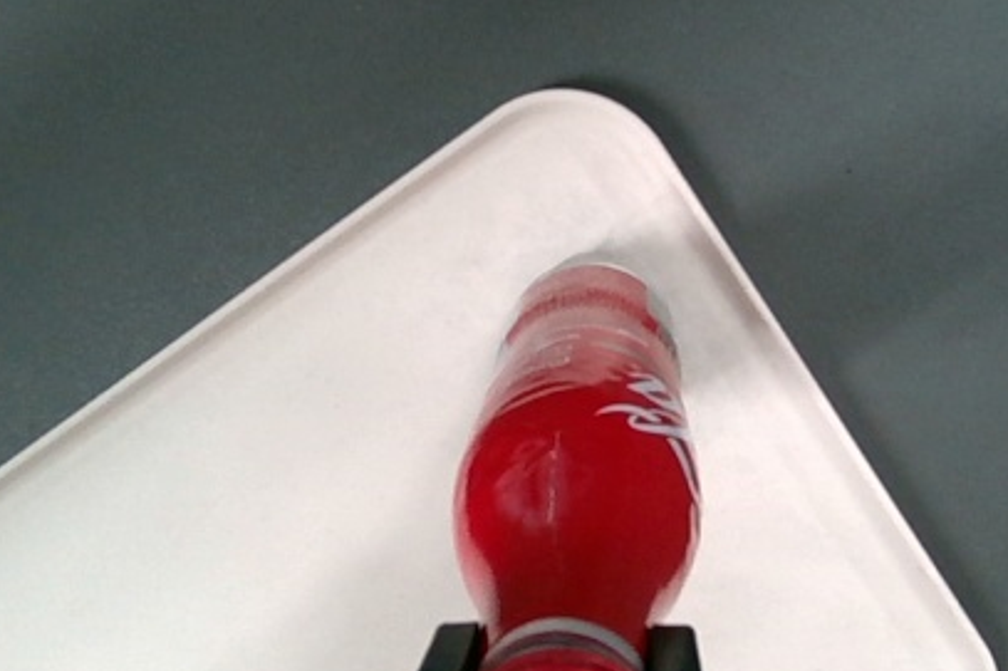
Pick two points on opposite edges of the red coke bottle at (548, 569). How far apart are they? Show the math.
Actual size ~ 4.0 cm
Edges: (461, 569), (687, 569)
Size in the image = 687 - 461 = 226 px
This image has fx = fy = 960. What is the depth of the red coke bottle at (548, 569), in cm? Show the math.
Distance from the camera = focal length * actual size / size in the image = 960 * 4.0 / 226 = 17.0 cm
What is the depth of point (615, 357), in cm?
20.7
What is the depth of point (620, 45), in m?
0.272
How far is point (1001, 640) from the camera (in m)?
0.322
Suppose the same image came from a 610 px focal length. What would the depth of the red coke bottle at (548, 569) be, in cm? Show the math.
Distance from the camera = focal length * actual size / size in the image = 610 * 4.0 / 226 = 10.8 cm
